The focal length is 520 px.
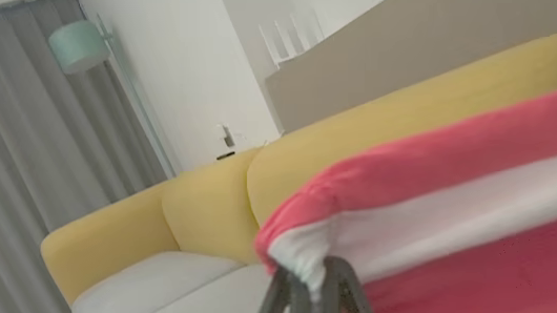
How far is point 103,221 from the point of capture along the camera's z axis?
2.648m

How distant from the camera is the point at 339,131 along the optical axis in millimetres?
1153

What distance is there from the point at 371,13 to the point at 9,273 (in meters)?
2.848

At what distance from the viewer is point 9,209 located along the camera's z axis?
10.629ft

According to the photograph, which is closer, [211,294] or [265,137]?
[211,294]

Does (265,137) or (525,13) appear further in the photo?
(265,137)

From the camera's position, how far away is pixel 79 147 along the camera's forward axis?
11.388 ft

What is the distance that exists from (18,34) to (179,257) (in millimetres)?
2035

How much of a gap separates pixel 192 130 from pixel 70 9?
1.474 m

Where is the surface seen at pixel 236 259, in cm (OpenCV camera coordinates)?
(-14.9, 37.8, 185.0)

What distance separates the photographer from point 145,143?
3.660m

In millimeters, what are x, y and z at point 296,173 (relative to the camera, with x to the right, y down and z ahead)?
(48, 46, 1309)

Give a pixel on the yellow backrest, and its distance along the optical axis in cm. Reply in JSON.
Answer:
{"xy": [462, 99], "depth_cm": 80.3}

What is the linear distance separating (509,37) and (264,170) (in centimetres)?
76.4

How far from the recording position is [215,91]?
2.310m

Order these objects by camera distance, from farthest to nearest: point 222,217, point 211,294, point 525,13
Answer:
point 222,217 → point 211,294 → point 525,13

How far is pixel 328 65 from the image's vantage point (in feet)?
5.144

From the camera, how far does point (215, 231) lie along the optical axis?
197.9cm
